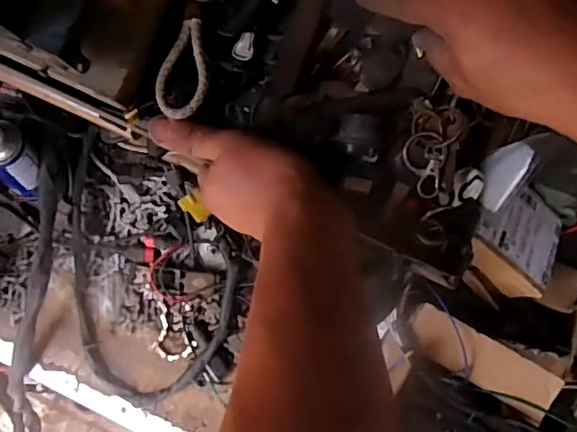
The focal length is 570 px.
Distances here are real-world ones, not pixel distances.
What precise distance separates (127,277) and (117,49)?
627mm

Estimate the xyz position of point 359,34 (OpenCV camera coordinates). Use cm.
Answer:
(4.7, -12.1, 37.3)

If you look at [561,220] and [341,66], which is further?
[561,220]

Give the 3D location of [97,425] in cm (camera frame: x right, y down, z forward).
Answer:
(-41.5, 45.2, 123.4)

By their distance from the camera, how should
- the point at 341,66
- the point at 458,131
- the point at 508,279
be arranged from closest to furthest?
the point at 458,131
the point at 341,66
the point at 508,279

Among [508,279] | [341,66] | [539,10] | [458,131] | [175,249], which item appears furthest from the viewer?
[175,249]

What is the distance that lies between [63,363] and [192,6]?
749 millimetres

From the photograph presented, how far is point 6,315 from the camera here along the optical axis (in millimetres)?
925

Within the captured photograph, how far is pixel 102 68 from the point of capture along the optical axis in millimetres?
349

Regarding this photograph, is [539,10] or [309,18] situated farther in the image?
[309,18]

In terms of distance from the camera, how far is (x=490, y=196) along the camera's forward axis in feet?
1.142

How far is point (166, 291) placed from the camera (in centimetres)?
89.9

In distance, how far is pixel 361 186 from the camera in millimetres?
361

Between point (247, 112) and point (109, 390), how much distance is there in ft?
2.337

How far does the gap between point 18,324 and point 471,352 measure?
730mm

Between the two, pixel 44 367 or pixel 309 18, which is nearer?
pixel 309 18

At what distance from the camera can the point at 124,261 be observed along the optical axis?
0.908 meters

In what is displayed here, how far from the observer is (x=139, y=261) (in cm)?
89.7

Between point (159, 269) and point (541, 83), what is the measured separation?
0.704 m

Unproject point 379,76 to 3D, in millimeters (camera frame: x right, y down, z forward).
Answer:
(60, -94, 377)

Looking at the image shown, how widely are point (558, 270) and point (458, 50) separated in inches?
16.89

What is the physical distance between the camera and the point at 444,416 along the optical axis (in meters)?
0.533

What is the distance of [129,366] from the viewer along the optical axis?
92.5cm
